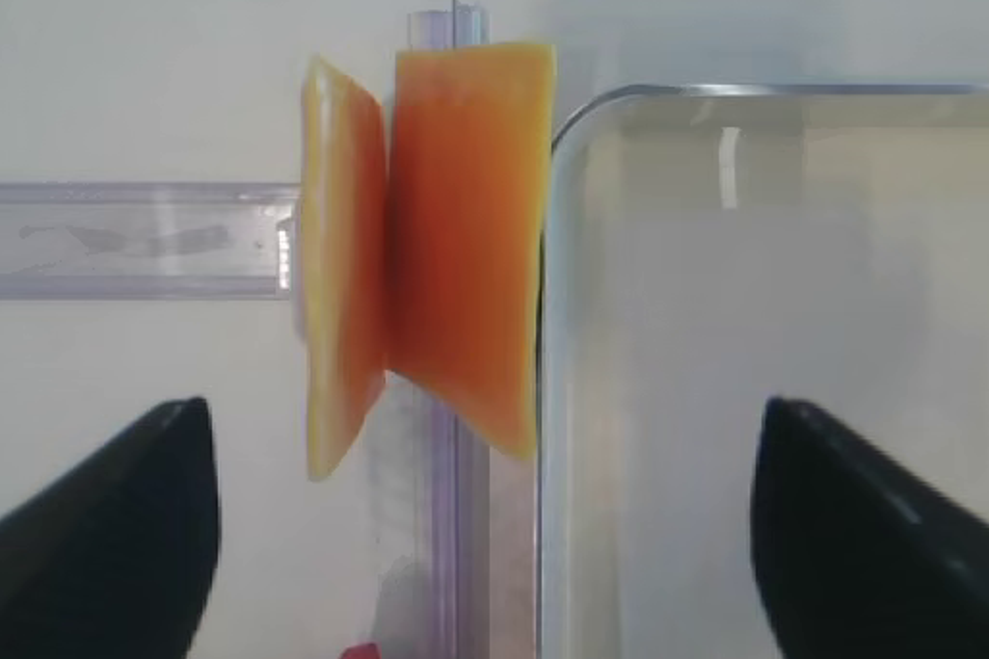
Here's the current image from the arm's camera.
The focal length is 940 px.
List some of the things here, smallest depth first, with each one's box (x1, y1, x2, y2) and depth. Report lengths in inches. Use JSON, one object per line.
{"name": "orange sponge", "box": [301, 60, 386, 478], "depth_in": 7.6}
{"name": "orange sponge", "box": [386, 42, 555, 459], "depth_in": 8.6}

